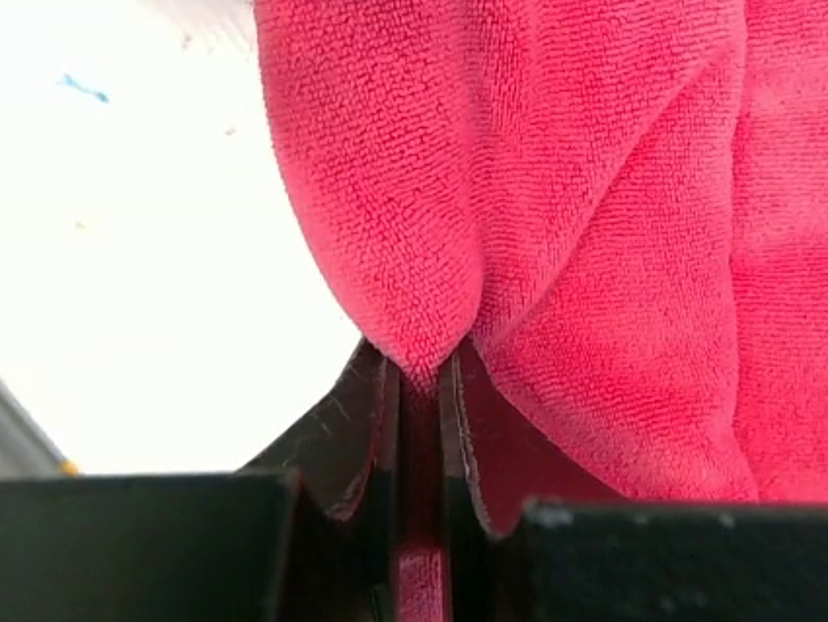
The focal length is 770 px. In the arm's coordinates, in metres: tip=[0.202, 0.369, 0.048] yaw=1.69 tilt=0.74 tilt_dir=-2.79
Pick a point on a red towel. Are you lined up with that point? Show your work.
Red towel: pixel (682, 139)
Going straight down, the gripper lands at: (455, 302)
Gap right in the picture ≈ 0.048 m
Gap up in the picture ≈ 0.040 m
Picture right, in the arm's axes = (cos(yaw), sin(yaw)) = (cos(1.69), sin(1.69)) = (-0.119, 0.993)
Picture up, in the arm's axes = (-sin(yaw), cos(yaw)) = (-0.993, -0.119)
Move = gap right × picture right + gap up × picture up = 0.048 × (-0.119, 0.993) + 0.040 × (-0.993, -0.119) = (-0.045, 0.043) m
New position = tip + move = (0.202, 0.369) + (-0.045, 0.043) = (0.157, 0.412) m
Distance to move = √((-0.045)² + 0.043²) = 0.062 m
Lined up (within 0.02 m)? 0.062 ≥ 0.02, so no
